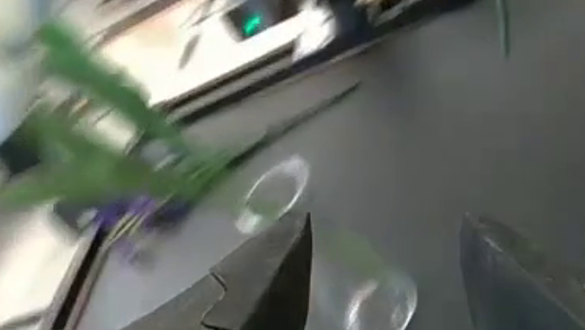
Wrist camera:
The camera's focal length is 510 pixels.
what is distance of the spot at pixel [206, 135] to the camera
Report lengths in inches. -> 28.6 inches
Tell me the distance between the camera and the spot at pixel [449, 289]. Report lengths in inches. -> 13.9 inches
What is the distance between the camera and the spot at pixel [22, 260] (inches)? -> 120.1 inches
Work out how far the spot at pixel [534, 264] is from the camera's viewpoint. Report lengths in inches. -> 2.9 inches
Tell which is farther away: the spot at pixel [560, 316] or the spot at pixel [447, 54]. -> the spot at pixel [447, 54]
I need to know: is the spot at pixel [61, 321] over 60 inches from the camera? (yes/no) -> no
The spot at pixel [22, 260] to the spot at pixel [534, 264], how far (inches)? -> 133.6 inches
